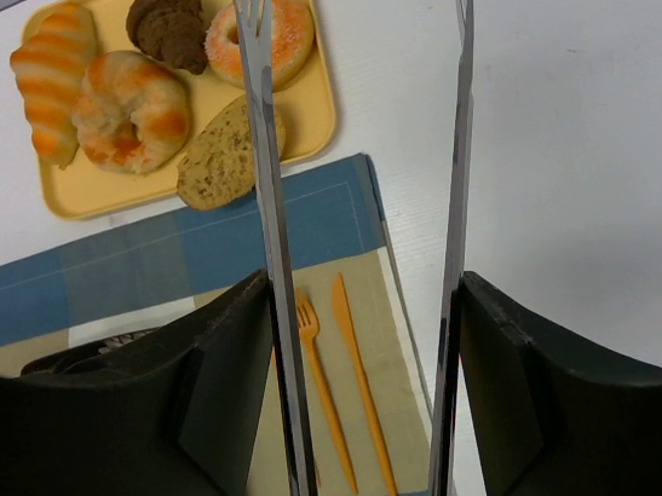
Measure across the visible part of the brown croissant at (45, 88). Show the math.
Real span ≈ 14.0 cm
Opposite edges: (34, 147), (63, 4)
Span in pixels = √((63 - 34)² + (147 - 4)²) = 146 px
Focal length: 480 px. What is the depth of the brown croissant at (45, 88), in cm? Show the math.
Distance from the camera = focal length × real span / span in pixels = 480 × 14.0 / 146 = 46.0 cm
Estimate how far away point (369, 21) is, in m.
0.411
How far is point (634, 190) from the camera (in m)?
0.355
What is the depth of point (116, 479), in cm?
6.1
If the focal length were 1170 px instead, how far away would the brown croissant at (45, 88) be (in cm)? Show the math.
Distance from the camera = focal length × real span / span in pixels = 1170 × 14.0 / 146 = 112.2 cm
